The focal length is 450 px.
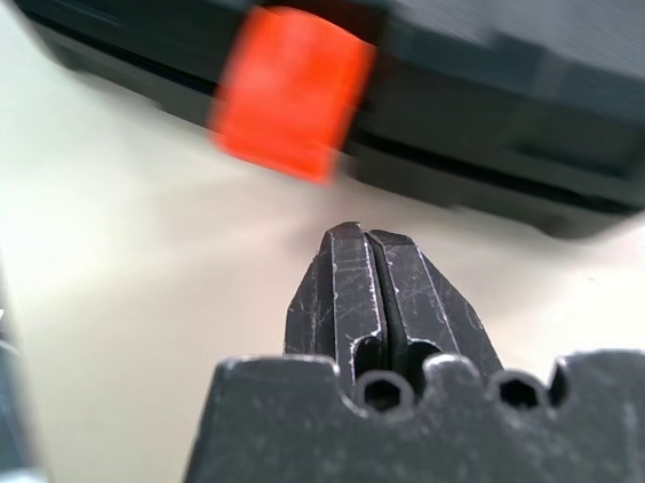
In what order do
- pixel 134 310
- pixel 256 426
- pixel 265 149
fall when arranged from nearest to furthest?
pixel 256 426 → pixel 265 149 → pixel 134 310

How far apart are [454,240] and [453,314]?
75mm

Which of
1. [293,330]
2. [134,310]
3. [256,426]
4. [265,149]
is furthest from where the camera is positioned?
[134,310]

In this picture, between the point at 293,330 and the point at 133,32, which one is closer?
the point at 293,330

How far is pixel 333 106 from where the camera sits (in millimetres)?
102

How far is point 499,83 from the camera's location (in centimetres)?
9.9

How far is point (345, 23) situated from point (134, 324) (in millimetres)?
97

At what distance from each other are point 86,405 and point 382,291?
0.309 ft

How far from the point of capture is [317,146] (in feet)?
0.345

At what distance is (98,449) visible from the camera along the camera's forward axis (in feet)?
0.390

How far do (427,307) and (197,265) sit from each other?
8.3 cm

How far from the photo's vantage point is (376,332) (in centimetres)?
6.3

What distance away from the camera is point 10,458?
0.118m

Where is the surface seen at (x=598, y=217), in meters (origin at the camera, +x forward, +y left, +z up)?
(0.128, -0.079, 0.007)

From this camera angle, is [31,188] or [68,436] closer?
[68,436]

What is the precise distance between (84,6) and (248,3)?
0.175ft

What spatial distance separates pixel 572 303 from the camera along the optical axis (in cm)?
13.7

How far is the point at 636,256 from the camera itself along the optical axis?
14.3cm

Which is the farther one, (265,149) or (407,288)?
(265,149)

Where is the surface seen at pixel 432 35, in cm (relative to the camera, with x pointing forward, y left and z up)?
(9.8, -2.4, 4.5)

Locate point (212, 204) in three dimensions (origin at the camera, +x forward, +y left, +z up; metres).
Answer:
(0.140, 0.034, 0.012)

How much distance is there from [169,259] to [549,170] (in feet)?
0.354

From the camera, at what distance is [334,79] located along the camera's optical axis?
10.1 cm
